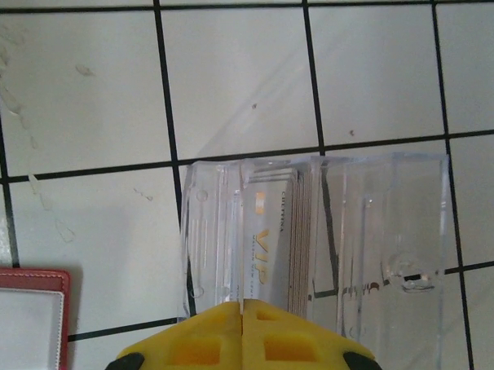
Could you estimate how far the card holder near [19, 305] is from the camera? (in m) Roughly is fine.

The camera is 0.18 metres from the card holder near [19, 305].

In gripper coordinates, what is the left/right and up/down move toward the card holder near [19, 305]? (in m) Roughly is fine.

Aligning the claw with the card holder near [19, 305] in the gripper's own frame takes 0.12 metres left and 0.06 metres down.

